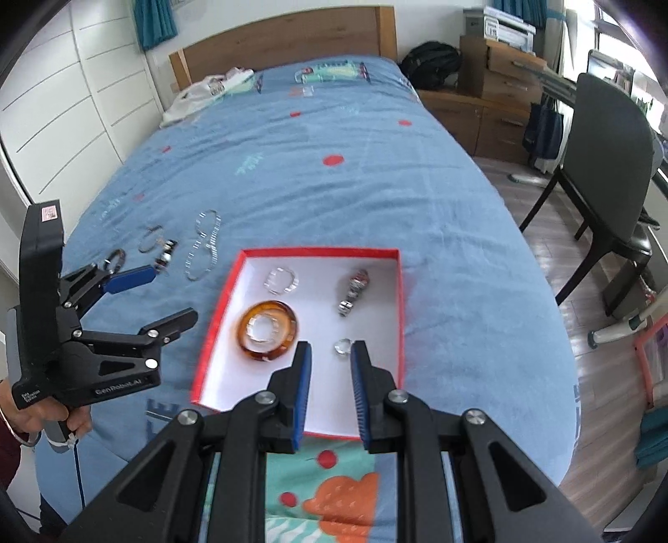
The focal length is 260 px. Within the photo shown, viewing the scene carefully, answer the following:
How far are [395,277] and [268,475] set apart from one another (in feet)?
0.858

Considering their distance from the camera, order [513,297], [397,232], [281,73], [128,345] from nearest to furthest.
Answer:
[128,345] → [513,297] → [397,232] → [281,73]

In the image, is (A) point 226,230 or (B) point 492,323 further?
(A) point 226,230

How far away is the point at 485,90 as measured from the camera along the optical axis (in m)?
0.977

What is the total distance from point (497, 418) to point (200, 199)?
0.610 m

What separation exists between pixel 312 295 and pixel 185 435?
0.258 meters

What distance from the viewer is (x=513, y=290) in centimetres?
27.4

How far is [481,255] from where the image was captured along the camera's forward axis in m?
0.310

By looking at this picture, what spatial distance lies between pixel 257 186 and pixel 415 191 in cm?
29.8

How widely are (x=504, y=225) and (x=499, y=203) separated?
0.072m

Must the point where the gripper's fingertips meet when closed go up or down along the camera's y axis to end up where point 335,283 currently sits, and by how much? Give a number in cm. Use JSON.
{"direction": "up", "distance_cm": 3.3}

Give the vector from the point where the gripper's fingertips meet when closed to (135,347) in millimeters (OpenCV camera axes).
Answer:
(-134, 9, 5)

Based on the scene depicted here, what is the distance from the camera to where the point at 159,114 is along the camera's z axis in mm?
1400

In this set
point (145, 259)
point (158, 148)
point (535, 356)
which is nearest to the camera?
point (535, 356)

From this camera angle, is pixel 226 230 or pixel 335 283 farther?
pixel 226 230

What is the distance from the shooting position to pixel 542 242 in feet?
3.091

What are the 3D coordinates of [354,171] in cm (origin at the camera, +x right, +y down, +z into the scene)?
(4.6, -20.9, 45.5)

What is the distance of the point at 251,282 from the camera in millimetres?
339

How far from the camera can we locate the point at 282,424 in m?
0.072

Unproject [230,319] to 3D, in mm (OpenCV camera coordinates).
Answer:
(-124, 47, 298)

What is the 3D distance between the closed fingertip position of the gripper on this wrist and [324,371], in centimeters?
14.2

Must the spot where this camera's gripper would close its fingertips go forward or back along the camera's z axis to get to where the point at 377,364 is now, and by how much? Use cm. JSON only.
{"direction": "forward", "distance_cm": 12.3}

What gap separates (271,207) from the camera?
0.421 m

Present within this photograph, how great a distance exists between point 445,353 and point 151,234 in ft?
1.838

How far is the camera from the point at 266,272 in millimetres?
345

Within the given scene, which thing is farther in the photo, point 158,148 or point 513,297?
point 158,148

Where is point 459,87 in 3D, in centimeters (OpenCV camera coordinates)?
(87.0, -130.4, 118.9)
